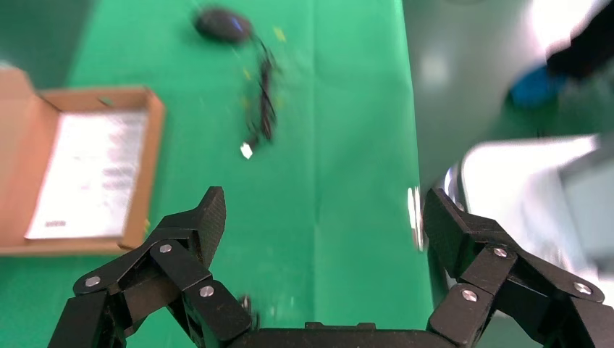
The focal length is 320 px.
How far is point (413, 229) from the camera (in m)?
0.414
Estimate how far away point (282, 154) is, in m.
0.455
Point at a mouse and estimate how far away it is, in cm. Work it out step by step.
Location: (223, 23)
Edges: (195, 17), (253, 33)
Span in pixels = √((253 - 195)² + (33 - 17)²) = 60 px
True span ≈ 10.1 cm
Depth = focal length × true span / span in pixels = 320 × 10.1 / 60 = 53.9 cm
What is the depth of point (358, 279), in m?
0.397
